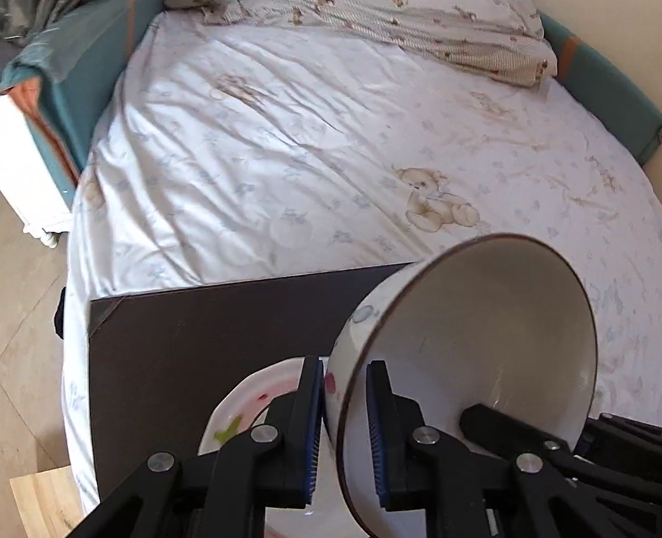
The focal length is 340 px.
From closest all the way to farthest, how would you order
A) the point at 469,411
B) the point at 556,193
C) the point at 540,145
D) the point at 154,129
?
the point at 469,411, the point at 154,129, the point at 556,193, the point at 540,145

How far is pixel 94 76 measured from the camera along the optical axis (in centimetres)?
41.2

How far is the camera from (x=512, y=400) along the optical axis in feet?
0.425

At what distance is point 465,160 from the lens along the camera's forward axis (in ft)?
1.763

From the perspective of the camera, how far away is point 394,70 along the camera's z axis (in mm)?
689

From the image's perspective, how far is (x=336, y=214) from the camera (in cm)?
44.6

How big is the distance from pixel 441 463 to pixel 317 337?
0.966 ft

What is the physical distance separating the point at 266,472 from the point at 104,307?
35.7 centimetres

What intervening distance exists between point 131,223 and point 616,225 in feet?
2.905

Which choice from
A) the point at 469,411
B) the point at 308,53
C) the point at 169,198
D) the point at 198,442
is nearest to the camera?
the point at 469,411

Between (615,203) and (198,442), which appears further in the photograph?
(615,203)

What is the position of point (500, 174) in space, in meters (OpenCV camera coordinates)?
(0.300, -0.173, 0.537)

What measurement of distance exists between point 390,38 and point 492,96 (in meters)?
0.325

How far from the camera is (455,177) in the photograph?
1.663 feet

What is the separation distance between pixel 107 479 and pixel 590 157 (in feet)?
3.671

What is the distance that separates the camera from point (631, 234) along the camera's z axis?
53.3cm

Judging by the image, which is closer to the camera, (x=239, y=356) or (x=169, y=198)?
(x=239, y=356)

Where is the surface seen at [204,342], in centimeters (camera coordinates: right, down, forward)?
(-13.1, 7.5, 32.9)

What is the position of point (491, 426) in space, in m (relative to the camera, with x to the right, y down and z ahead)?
(0.070, 0.068, 0.125)

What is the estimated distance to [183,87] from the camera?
542 mm

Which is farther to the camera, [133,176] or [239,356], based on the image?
[133,176]

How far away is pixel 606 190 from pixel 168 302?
0.906 metres

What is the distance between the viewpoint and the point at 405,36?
2.554ft
